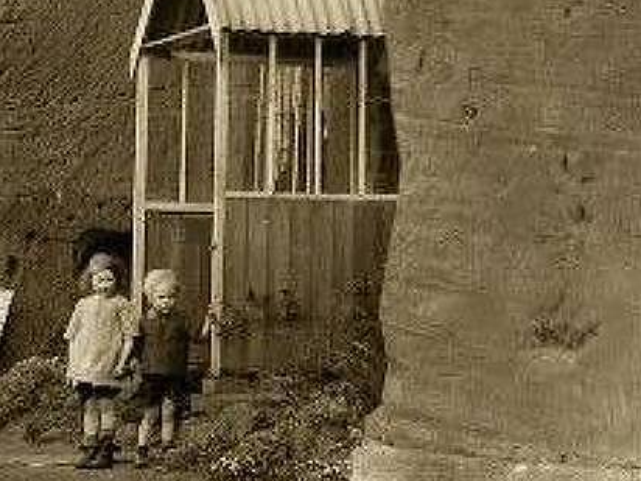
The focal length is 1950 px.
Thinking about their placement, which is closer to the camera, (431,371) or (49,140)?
(431,371)

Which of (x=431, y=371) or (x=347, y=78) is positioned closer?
(x=431, y=371)

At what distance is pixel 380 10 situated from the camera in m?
14.1

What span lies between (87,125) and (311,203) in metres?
4.00

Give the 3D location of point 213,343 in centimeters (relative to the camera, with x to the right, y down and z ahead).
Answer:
(-75, 73, 1379)

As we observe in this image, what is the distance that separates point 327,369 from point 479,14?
8222 millimetres

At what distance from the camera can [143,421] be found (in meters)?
12.8

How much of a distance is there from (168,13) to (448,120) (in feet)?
32.2

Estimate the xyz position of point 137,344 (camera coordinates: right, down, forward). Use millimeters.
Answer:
(-1233, 703, 13147)

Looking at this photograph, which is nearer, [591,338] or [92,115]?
[591,338]

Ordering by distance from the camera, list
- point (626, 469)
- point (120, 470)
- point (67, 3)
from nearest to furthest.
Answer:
point (626, 469) < point (120, 470) < point (67, 3)

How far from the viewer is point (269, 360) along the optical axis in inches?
548

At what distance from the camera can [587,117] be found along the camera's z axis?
5.36m

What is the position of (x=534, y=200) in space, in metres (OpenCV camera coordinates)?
(0.59, -0.11, 5.42)

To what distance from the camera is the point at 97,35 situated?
17.4 m

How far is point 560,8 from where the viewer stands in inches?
213

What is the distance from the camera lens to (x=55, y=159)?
1738cm

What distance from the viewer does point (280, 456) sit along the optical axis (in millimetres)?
11755

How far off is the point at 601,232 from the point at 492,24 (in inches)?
26.2

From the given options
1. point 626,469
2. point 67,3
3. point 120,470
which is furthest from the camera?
point 67,3

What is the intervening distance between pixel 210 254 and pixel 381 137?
1.57m

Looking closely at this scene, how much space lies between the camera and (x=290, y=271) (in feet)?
45.9

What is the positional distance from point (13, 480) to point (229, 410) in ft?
5.69
